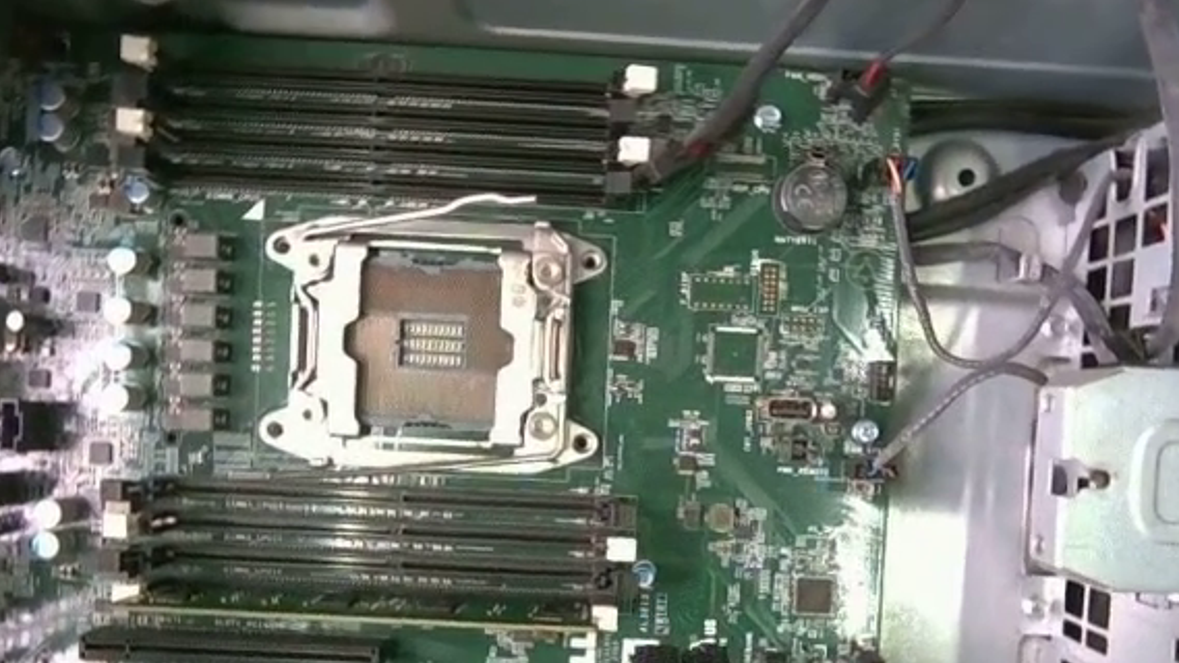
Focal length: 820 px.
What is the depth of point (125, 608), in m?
0.249
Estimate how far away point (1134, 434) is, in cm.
17.5
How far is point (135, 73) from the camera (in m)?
0.230
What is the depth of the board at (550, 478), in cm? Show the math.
Physical size ≈ 25.3 cm
Edge pixels: (48, 478), (865, 478)
Apparent size = 865 − 48 = 817 px
Distance = focal length × physical size ÷ apparent size = 820 × 25.3 ÷ 817 = 25.4 cm
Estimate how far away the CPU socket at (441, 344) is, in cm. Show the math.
Physical size ≈ 8.4 cm
Edge pixels: (292, 338), (568, 350)
Apparent size = √((568 − 292)² + (350 − 338)²) = 276 px
Distance = focal length × physical size ÷ apparent size = 820 × 8.4 ÷ 276 = 25.0 cm
